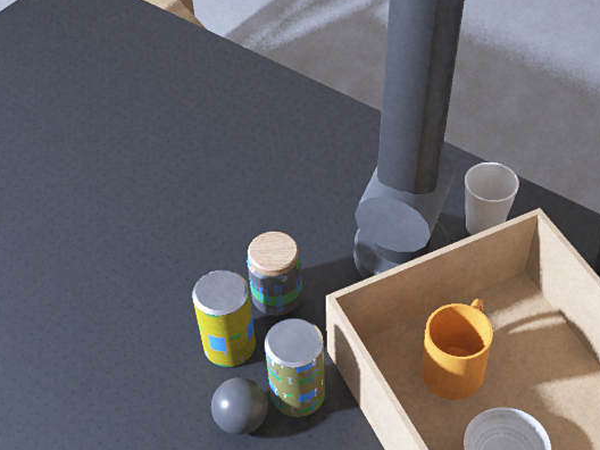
Relative to the camera, the jar located at (275,273) sits at a depth of 115.3 cm.
The estimated depth of the bowl located at (507,447) from the camera is 108.3 cm.
Between the spot at (253,244) and the spot at (505,160), the nearer to the camera turns out to be the spot at (253,244).
